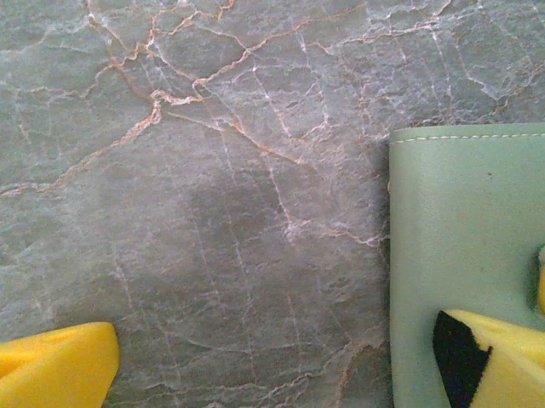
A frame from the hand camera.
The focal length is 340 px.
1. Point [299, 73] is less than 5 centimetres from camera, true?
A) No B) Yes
A) No
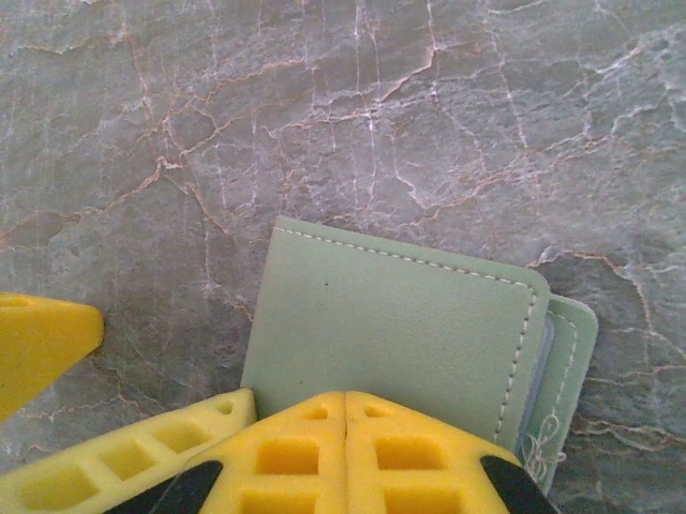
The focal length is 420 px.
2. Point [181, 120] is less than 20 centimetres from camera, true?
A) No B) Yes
B) Yes
